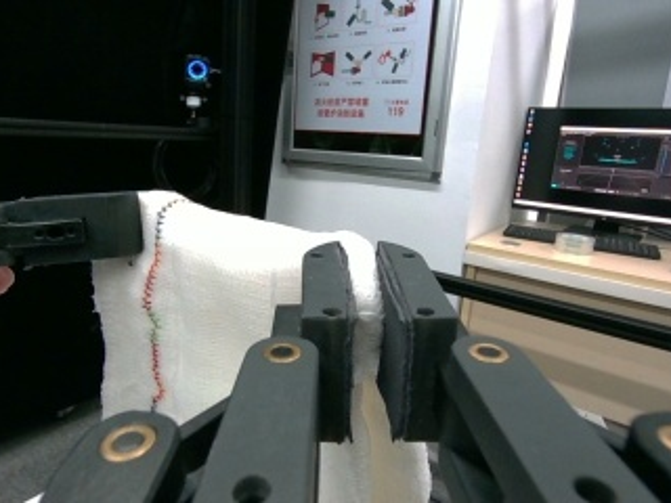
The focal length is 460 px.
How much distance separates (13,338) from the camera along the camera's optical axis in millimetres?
1352

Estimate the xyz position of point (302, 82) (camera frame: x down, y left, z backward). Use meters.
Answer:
(-0.609, 0.118, -1.638)

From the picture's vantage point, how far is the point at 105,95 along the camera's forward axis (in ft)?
4.14

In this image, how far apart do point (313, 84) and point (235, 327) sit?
1.59 meters

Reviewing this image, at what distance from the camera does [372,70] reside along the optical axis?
57.89 inches

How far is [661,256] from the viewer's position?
1.32 metres

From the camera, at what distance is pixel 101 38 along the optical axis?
1.22 metres

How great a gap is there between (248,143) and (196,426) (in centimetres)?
151.0

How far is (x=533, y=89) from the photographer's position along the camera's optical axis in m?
1.65

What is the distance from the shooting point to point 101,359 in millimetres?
1602

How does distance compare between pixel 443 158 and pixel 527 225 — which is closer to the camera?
pixel 443 158

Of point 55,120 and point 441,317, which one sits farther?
point 55,120

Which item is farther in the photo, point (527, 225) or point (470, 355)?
point (527, 225)

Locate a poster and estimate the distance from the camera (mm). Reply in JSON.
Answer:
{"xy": [363, 72], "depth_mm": 1488}

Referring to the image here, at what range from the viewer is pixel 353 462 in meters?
0.09

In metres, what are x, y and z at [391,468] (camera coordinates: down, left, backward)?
(0.044, -0.011, -0.093)

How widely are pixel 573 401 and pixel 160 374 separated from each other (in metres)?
1.43

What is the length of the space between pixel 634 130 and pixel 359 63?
0.89 metres

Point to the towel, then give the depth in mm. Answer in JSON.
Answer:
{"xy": [212, 304], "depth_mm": 159}
